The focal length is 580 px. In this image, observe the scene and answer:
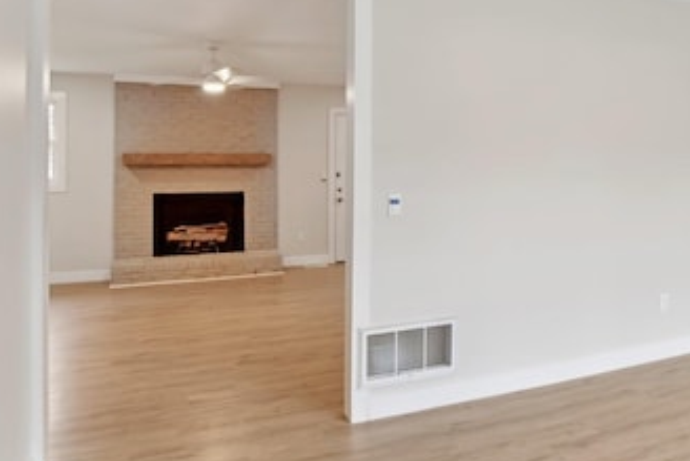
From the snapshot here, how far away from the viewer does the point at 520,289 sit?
3.49m

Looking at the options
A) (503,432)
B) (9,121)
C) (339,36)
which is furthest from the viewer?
(339,36)

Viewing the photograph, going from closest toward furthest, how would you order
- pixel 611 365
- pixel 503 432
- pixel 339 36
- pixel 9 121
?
1. pixel 9 121
2. pixel 503 432
3. pixel 611 365
4. pixel 339 36

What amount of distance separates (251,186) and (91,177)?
1.84 meters

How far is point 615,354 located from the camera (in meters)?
3.71

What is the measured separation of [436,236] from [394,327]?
551 mm

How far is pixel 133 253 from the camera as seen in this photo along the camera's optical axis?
25.8ft

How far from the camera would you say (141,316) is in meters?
5.89

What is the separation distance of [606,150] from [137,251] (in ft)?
19.8

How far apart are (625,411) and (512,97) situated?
191cm

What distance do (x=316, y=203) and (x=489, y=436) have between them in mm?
5630

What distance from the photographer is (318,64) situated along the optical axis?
21.2ft

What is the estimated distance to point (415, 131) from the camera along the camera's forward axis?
10.6ft

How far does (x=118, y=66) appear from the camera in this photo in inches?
275

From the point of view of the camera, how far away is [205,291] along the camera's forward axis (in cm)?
687

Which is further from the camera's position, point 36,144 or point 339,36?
point 339,36

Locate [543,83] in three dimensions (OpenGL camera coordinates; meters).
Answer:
(1.25, 0.92, -3.39)

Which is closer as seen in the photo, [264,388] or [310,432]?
[310,432]

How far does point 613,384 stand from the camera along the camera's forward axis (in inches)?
138

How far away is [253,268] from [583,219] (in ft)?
16.1

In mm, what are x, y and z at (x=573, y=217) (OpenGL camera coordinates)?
(1476, 79, -3537)

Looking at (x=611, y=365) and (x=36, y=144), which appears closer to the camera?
(x=36, y=144)

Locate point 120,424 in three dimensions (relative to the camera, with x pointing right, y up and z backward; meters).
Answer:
(-1.13, -1.00, -3.53)
